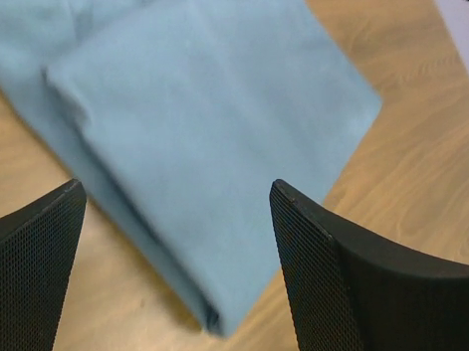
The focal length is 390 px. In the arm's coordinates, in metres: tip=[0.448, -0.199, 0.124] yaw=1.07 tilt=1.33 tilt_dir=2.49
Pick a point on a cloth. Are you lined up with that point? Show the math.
Cloth: pixel (167, 60)
Spot straight below the gripper: (90, 230)
Gap right in the picture ≈ 0.024 m
Gap up in the picture ≈ 0.101 m
Picture right, in the arm's axes = (cos(yaw), sin(yaw)) = (cos(1.07), sin(1.07)) = (0.480, 0.877)
Picture up, in the arm's axes = (-sin(yaw), cos(yaw)) = (-0.877, 0.480)
Move = gap right · picture right + gap up · picture up = 0.024 · (0.480, 0.877) + 0.101 · (-0.877, 0.480) = (-0.077, 0.070) m
New position = tip + move = (0.448, -0.199) + (-0.077, 0.070) = (0.371, -0.129) m
Distance to move = √((-0.077)² + 0.070²) = 0.104 m
Lined up (within 0.02 m)? 0.104 ≥ 0.02, so no
